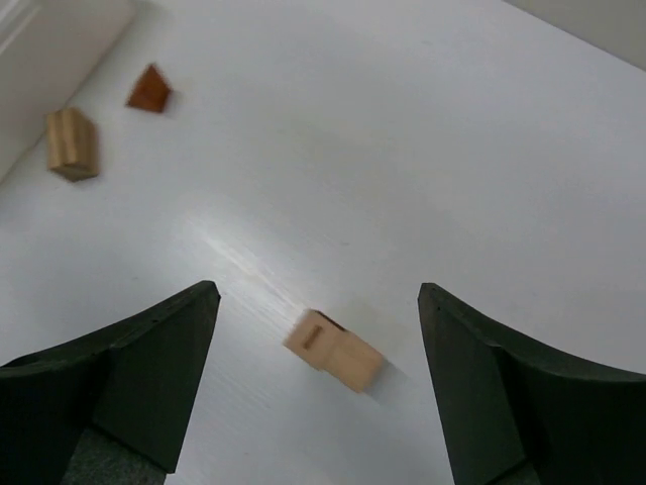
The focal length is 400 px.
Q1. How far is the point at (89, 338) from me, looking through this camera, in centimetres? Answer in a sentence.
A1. The point at (89, 338) lies at roughly 9 cm from the camera.

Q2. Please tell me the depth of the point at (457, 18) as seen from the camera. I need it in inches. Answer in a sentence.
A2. The camera sees the point at (457, 18) at a depth of 16 in.

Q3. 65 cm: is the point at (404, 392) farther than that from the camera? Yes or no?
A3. no

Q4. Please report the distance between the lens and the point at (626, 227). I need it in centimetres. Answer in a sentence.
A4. Looking through the camera, the point at (626, 227) is about 33 cm away.

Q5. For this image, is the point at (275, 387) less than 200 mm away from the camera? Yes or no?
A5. no

